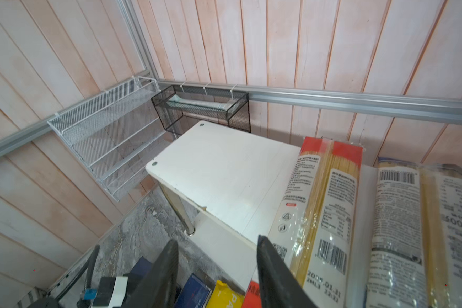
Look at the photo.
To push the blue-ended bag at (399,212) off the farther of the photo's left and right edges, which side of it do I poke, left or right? right
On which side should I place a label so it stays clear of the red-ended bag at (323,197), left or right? left
